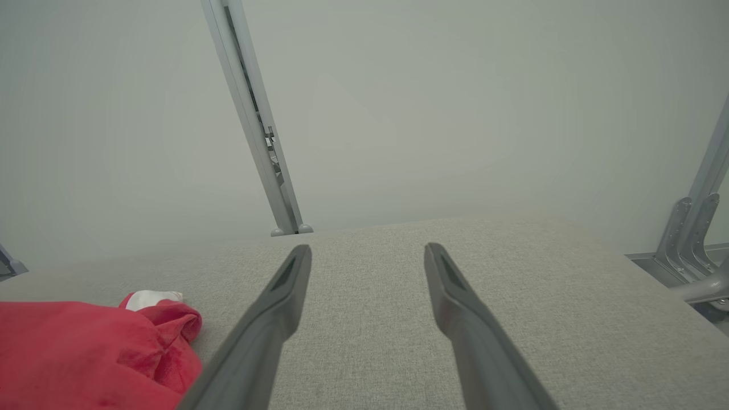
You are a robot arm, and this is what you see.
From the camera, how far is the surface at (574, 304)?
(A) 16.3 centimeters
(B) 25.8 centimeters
B
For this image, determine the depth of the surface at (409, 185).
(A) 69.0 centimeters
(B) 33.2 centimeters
A
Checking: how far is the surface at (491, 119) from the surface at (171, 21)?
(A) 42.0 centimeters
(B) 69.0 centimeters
B
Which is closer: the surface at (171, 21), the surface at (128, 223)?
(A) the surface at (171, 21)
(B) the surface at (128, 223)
A
